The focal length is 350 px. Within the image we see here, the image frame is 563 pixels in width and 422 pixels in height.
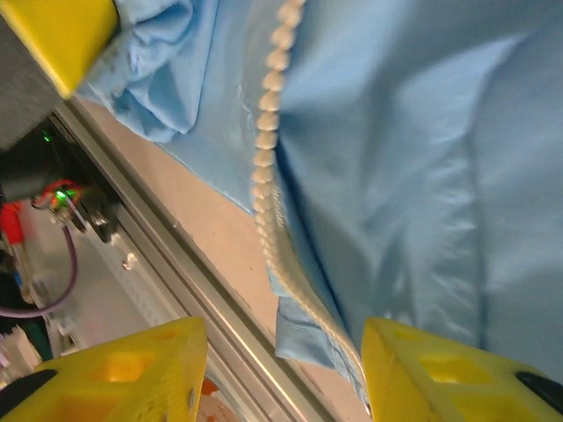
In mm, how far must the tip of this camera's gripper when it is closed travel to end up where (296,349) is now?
79

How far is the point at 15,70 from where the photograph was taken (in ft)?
0.370

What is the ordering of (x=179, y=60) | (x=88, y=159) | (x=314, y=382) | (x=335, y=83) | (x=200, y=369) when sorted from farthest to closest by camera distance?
(x=88, y=159) > (x=314, y=382) > (x=179, y=60) > (x=335, y=83) > (x=200, y=369)

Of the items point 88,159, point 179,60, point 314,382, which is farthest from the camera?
point 88,159

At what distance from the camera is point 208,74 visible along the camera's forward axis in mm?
164

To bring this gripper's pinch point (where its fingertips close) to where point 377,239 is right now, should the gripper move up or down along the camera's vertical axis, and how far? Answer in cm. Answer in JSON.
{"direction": "up", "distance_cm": 2.3}

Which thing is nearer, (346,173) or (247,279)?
(346,173)

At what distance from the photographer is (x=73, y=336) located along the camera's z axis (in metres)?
0.702

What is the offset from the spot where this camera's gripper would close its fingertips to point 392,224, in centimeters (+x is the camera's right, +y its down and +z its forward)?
(3.8, -2.9, 2.6)

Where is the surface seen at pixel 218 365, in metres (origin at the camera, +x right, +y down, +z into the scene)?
(-0.049, 0.124, 0.275)

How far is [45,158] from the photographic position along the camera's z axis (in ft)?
1.040

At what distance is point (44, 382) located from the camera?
0.061 meters

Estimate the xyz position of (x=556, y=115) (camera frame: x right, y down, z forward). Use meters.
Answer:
(0.065, -0.022, 0.080)

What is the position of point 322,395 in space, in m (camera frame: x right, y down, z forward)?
(0.024, 0.105, 0.196)

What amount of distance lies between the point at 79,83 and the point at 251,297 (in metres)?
0.144

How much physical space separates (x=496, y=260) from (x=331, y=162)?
0.062 metres

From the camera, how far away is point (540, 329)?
0.097 meters

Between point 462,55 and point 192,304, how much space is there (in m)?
0.245

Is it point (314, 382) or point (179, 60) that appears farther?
point (314, 382)

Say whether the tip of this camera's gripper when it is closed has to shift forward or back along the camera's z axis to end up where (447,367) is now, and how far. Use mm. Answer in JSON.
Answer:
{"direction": "back", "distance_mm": 22}

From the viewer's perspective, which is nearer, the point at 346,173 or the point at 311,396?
the point at 346,173

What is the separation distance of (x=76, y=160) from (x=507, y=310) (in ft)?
1.153

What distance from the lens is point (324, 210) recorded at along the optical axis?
13.3 cm

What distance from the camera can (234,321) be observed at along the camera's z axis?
9.26 inches

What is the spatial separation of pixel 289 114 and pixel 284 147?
0.54 inches

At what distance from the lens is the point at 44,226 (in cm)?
53.3

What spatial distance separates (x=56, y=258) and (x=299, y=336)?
20.73 inches
